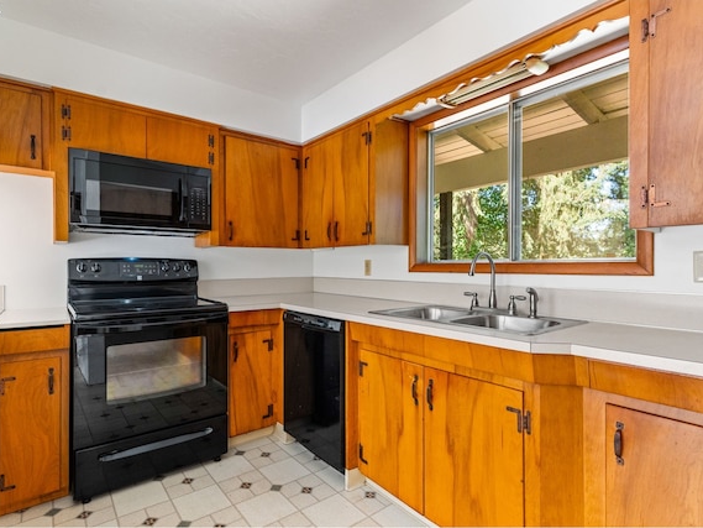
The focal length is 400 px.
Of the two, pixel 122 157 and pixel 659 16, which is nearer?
pixel 659 16

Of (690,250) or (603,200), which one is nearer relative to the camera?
(690,250)

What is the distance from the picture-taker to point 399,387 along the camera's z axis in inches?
72.8

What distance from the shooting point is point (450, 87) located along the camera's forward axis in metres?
2.07

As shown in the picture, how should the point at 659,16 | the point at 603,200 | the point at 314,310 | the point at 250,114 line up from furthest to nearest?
1. the point at 250,114
2. the point at 314,310
3. the point at 603,200
4. the point at 659,16

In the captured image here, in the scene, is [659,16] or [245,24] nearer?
[659,16]

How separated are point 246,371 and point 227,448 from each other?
1.50 ft

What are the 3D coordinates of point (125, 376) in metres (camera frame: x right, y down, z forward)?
(-1.17, 0.58, 2.05)

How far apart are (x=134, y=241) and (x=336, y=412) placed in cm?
170

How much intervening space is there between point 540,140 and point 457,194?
1.87 feet

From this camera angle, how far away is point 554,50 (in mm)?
1741

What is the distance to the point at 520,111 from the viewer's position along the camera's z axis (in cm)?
221

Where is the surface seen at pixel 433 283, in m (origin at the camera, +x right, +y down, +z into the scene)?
(0.49, 0.12, 2.47)

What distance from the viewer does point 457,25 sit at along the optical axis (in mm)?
1960

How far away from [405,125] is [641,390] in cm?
201

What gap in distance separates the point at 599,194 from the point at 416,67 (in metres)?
1.12

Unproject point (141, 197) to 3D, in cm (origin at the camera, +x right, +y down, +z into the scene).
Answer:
(-126, -40, 238)

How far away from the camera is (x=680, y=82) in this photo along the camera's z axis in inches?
51.4

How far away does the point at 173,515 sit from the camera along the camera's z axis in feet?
6.06

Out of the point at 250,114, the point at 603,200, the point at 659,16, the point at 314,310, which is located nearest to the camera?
the point at 659,16

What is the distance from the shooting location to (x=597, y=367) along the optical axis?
1273 millimetres

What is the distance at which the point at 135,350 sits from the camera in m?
2.08

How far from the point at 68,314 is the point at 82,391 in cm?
41
